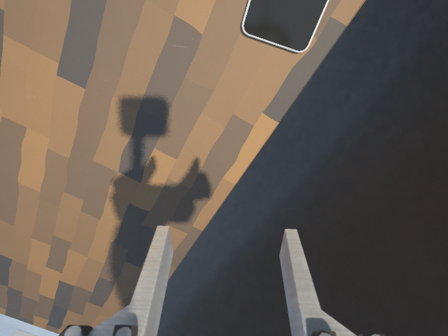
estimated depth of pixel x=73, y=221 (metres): 0.515
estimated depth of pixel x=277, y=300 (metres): 0.305
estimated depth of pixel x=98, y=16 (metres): 0.319
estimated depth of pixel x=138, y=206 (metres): 0.474
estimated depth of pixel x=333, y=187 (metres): 0.308
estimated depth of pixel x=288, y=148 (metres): 0.491
